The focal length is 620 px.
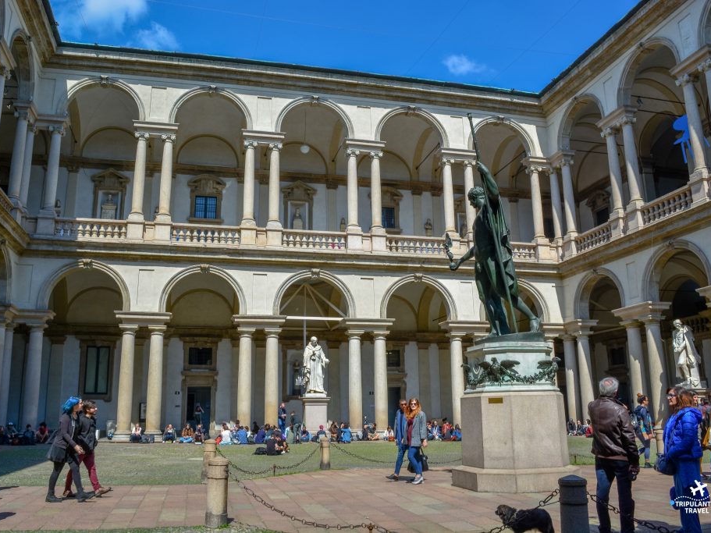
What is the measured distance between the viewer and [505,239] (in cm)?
974

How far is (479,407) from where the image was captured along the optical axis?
8.67m

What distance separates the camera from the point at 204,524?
22.3 ft

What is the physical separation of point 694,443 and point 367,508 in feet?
12.4

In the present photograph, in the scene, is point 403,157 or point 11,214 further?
point 403,157

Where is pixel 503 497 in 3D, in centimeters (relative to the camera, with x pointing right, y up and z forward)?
(187, -292, 791)

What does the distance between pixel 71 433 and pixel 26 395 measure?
13.6 metres

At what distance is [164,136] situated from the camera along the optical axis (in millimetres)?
22513

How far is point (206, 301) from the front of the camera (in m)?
26.3

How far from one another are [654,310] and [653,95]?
9.82 metres

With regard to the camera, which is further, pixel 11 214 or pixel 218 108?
pixel 218 108

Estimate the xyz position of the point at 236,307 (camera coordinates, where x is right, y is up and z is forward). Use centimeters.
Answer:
(-495, -172, 2576)

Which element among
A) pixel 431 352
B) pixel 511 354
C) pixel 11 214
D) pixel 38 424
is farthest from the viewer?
pixel 431 352

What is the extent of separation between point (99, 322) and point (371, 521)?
2174cm

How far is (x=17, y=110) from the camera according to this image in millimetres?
20528

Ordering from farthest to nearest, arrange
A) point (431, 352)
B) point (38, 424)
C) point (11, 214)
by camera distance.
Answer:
point (431, 352)
point (38, 424)
point (11, 214)

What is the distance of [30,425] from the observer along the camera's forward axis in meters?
19.5

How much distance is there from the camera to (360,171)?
1134 inches

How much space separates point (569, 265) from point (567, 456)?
1709 centimetres

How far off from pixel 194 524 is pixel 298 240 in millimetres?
16667

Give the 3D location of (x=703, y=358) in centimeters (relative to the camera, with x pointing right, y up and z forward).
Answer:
(1336, -354, 2423)

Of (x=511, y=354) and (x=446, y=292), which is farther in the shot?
(x=446, y=292)

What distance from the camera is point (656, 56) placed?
75.1ft
